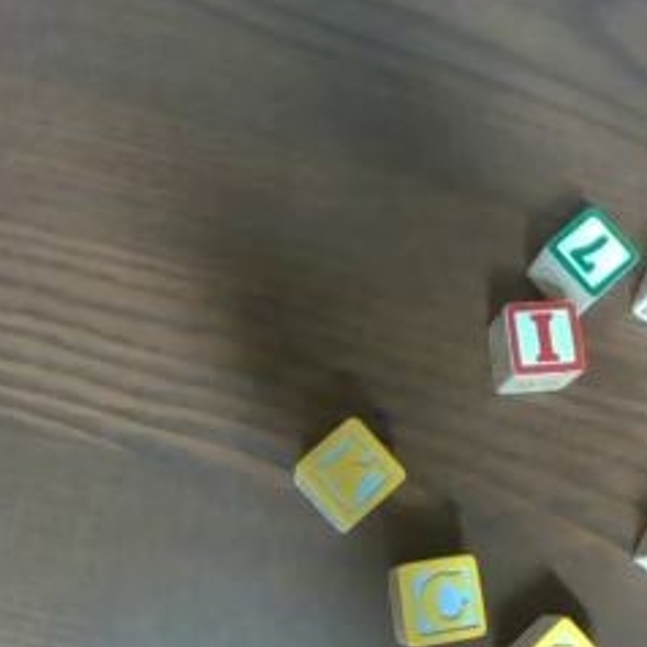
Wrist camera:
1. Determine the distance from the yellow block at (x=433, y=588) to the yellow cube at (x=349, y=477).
5.1 centimeters
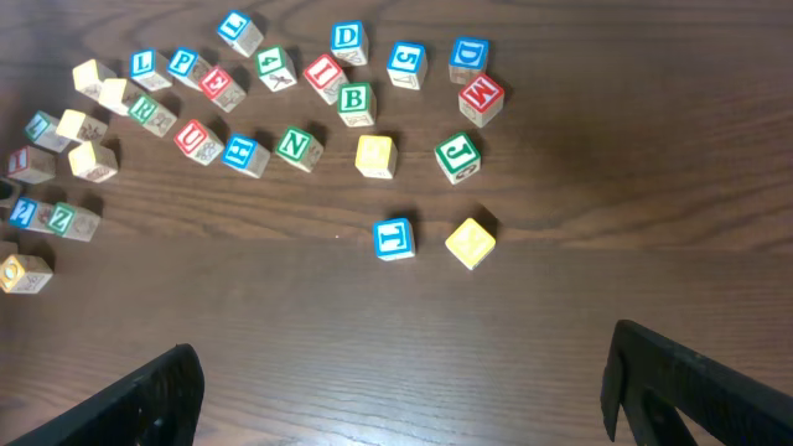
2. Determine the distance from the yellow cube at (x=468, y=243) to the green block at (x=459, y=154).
7.8 centimeters
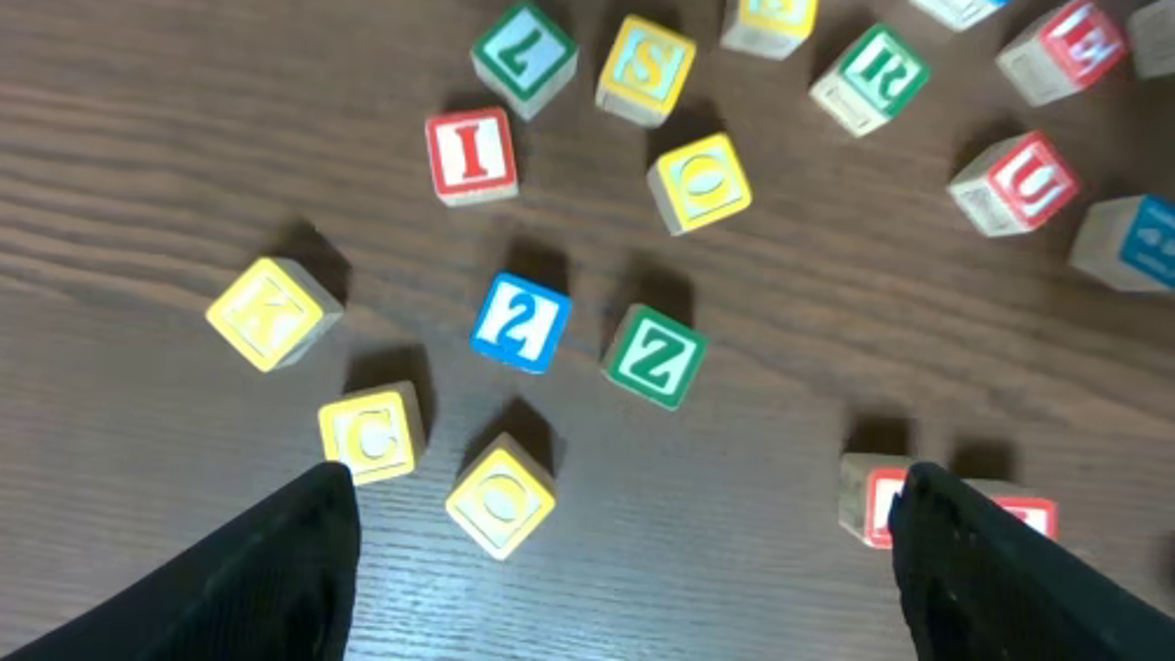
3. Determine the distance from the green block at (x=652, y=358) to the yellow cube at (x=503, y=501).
7.4 centimeters
